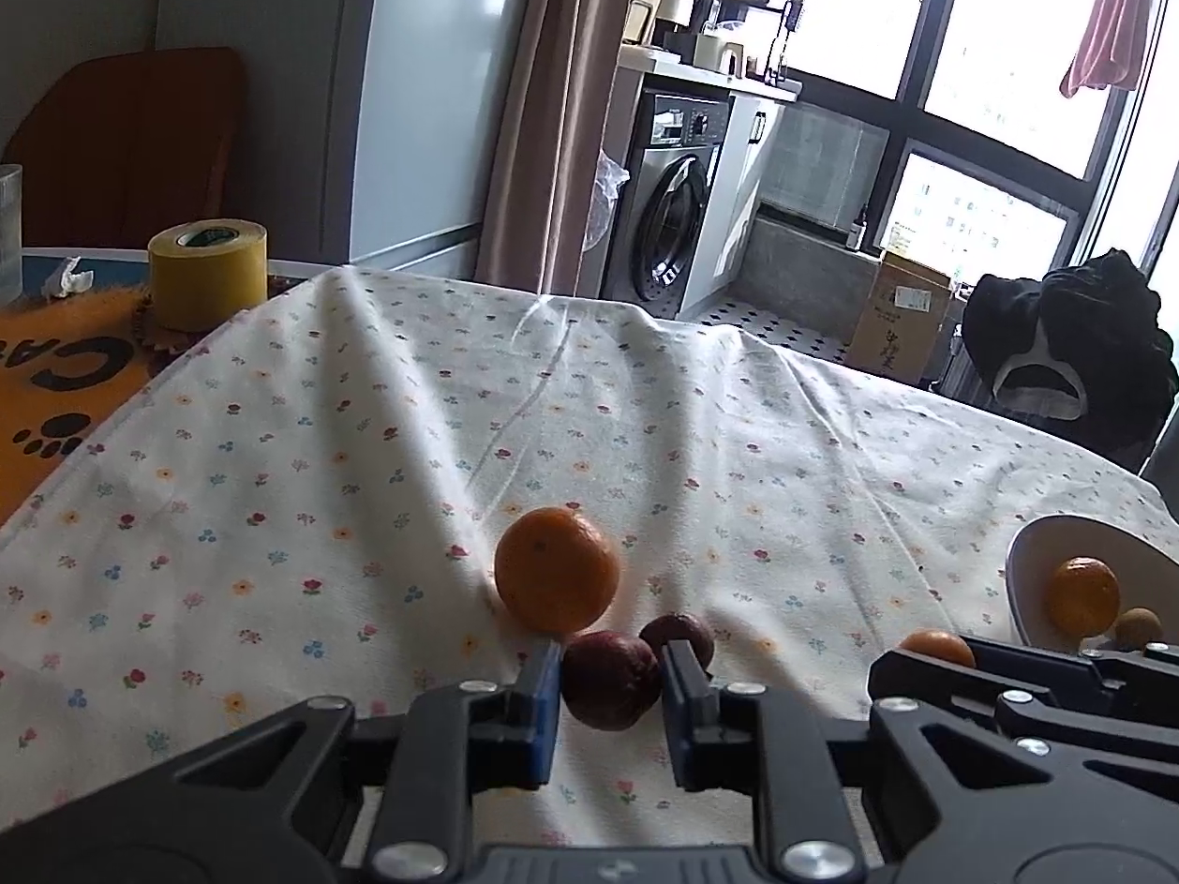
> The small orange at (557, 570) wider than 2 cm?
yes
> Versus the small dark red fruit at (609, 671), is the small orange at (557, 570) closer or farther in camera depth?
farther
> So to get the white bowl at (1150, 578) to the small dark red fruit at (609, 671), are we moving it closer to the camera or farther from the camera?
closer
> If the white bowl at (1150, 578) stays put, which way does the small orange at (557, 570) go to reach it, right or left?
right
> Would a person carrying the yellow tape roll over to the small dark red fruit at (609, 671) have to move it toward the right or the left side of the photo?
right
